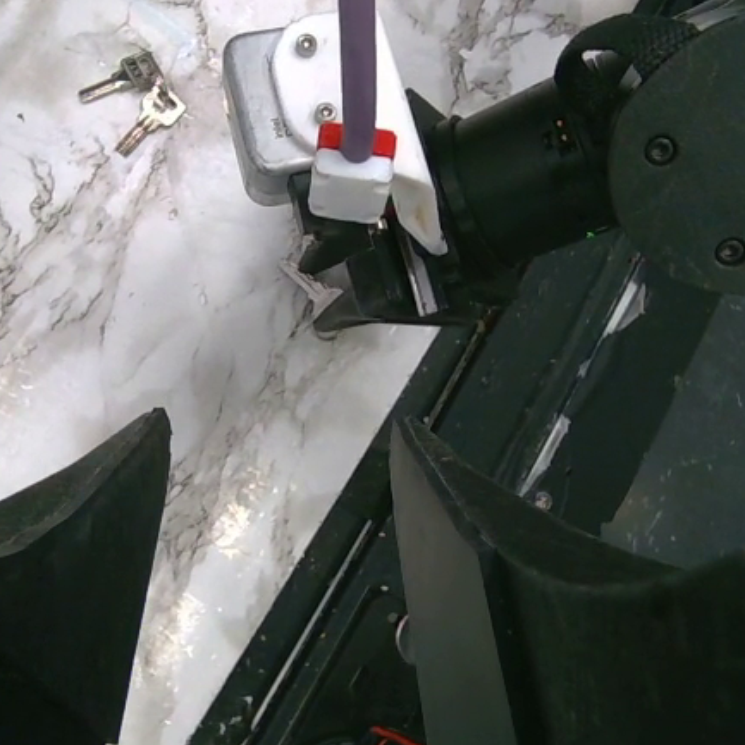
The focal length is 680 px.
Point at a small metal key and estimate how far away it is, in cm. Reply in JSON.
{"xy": [160, 107], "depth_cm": 33.2}
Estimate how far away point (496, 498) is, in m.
0.097
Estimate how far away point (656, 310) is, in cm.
40.7
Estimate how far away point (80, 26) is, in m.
0.325
